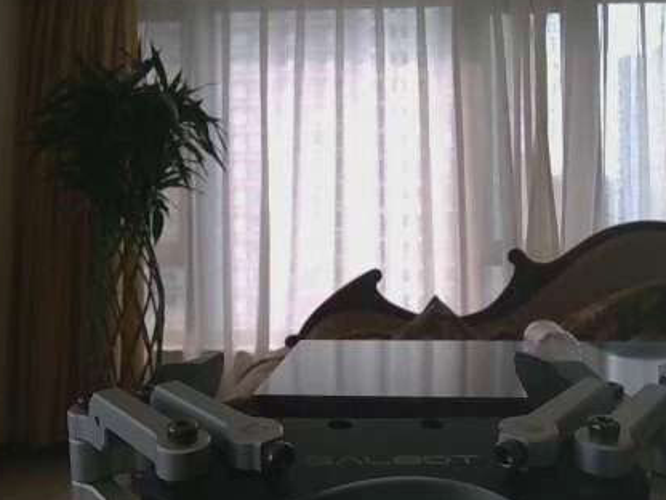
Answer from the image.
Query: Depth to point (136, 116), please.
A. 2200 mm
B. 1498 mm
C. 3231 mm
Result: A
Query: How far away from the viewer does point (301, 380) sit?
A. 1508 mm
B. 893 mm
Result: B
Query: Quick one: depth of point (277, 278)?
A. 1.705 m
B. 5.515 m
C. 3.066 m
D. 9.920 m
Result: C
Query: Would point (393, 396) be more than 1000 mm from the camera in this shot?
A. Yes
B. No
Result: B
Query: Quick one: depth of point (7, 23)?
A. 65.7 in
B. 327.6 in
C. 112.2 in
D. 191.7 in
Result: C
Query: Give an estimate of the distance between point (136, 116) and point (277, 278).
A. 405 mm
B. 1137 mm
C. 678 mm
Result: B
